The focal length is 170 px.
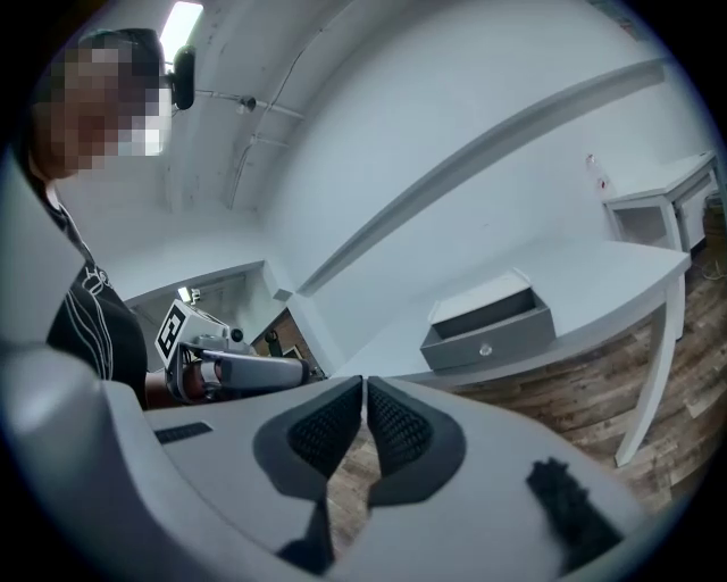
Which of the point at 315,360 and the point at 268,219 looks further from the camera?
the point at 315,360

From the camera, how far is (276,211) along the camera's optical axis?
2091mm

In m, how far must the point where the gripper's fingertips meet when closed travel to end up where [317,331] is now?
2.39

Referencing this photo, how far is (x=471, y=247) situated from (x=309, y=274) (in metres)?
1.71

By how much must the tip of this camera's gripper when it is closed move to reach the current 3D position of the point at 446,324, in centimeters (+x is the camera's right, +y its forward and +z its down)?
(20.0, 26.9, 2.9)

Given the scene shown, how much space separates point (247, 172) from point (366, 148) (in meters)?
1.71

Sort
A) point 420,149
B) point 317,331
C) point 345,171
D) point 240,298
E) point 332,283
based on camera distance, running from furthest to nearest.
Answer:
point 240,298, point 317,331, point 332,283, point 345,171, point 420,149

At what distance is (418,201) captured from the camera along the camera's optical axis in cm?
121.7

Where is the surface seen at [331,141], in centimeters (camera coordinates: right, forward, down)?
(-31.5, 130.6, -139.4)

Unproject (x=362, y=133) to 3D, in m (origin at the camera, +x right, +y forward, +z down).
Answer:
(-0.014, 1.125, -1.284)

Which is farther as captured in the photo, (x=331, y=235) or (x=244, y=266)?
(x=244, y=266)

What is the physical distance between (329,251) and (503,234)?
4.938 ft

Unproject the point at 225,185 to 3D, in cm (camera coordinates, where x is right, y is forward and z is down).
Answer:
(-200.7, 184.5, -149.6)

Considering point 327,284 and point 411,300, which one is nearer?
point 411,300

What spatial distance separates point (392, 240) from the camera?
1445 mm

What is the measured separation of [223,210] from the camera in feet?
6.59

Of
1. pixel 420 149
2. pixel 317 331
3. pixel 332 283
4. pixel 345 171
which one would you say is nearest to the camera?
pixel 420 149

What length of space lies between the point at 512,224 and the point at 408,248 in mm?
797

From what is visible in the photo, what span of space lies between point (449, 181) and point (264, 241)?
251.1 centimetres

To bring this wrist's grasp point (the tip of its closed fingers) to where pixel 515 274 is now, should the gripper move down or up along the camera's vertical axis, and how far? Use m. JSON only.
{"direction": "up", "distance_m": 0.090}

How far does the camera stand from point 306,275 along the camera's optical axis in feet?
6.80

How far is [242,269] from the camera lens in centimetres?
216.8

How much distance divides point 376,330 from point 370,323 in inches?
3.88

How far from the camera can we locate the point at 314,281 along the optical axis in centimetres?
224.7

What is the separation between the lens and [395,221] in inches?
54.19

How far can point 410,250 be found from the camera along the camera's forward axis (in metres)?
1.38

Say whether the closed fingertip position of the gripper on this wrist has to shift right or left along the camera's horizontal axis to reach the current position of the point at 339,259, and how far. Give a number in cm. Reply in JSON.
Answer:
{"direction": "left", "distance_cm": 27.6}
